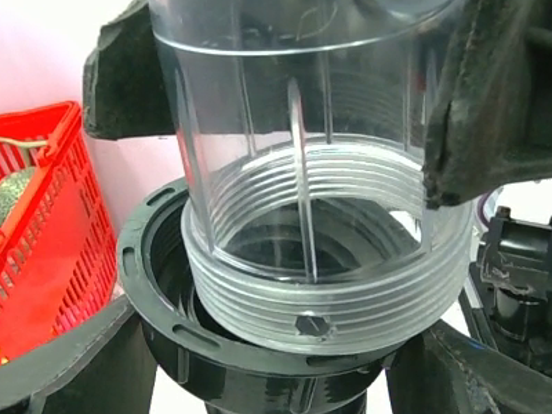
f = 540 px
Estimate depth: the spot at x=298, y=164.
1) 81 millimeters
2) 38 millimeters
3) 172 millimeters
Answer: 1) 81 millimeters
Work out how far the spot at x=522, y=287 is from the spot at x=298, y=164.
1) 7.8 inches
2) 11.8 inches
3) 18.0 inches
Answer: 3) 18.0 inches
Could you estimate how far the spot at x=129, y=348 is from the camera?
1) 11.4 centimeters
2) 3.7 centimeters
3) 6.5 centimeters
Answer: 1) 11.4 centimeters
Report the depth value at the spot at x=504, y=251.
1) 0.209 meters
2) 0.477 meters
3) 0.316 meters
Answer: 2) 0.477 meters
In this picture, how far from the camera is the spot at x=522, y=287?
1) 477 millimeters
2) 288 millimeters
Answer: 1) 477 millimeters
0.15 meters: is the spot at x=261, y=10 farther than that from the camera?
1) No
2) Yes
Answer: 1) No
